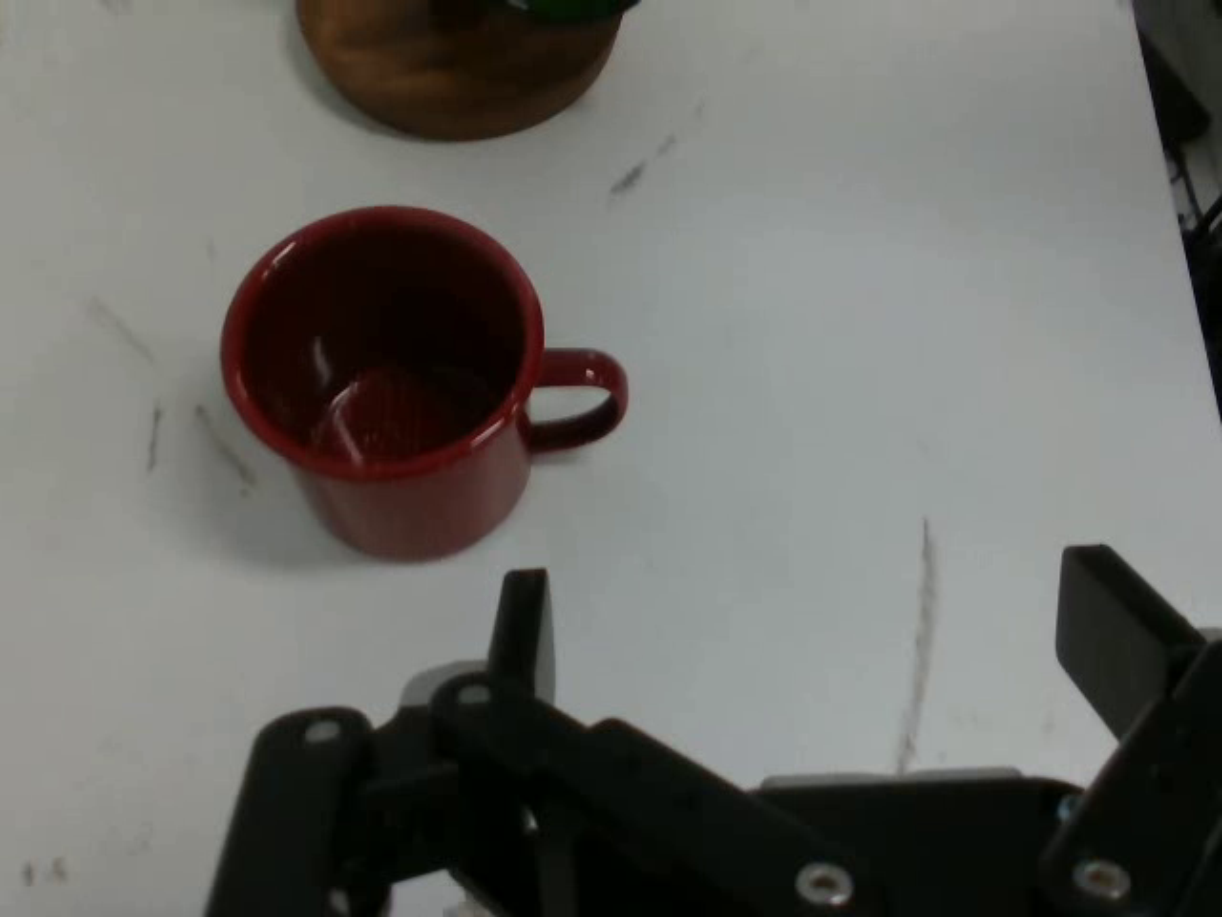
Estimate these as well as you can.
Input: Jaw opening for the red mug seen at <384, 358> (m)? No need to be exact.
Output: 0.10
